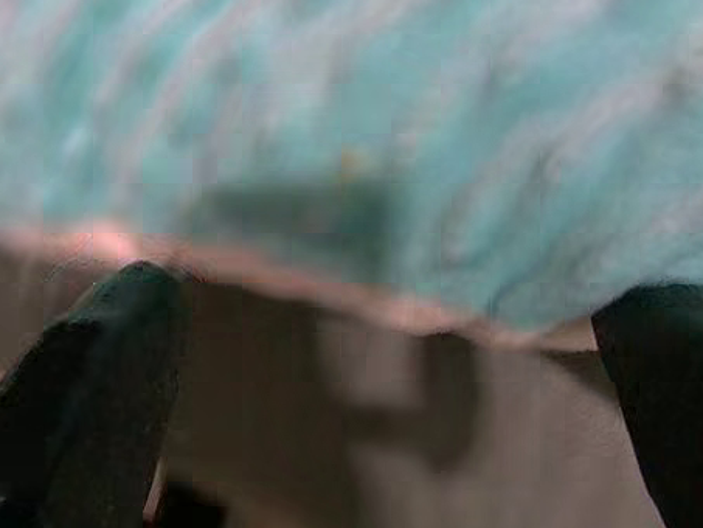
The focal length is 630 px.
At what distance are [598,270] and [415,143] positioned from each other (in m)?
0.04

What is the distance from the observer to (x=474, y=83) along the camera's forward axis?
0.10 meters

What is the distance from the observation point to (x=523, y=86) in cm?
9.2

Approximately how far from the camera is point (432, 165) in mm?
104

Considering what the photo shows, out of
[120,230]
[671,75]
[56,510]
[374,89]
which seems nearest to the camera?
[56,510]

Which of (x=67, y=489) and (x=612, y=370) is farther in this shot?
(x=612, y=370)

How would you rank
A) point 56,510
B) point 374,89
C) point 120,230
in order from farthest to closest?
point 120,230
point 374,89
point 56,510

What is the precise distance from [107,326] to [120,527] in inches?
0.96

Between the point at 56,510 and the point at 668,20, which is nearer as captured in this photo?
the point at 56,510

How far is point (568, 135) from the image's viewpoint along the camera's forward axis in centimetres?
9.0

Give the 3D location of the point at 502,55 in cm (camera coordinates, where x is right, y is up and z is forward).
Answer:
(2.2, 3.1, 9.3)

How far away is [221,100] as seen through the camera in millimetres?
124

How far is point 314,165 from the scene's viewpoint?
115 mm

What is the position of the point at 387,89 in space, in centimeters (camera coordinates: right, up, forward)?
(0.6, 2.9, 10.4)

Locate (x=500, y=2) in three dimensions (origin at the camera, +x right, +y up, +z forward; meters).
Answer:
(0.022, 0.039, 0.094)

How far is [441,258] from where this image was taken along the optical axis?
0.11 m

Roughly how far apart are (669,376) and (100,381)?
69mm

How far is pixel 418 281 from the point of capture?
0.12 meters

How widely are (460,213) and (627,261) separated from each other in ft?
0.09

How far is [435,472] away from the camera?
22.1cm

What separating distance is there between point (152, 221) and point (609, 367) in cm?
9.3

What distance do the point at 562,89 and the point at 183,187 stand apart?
7.5 cm
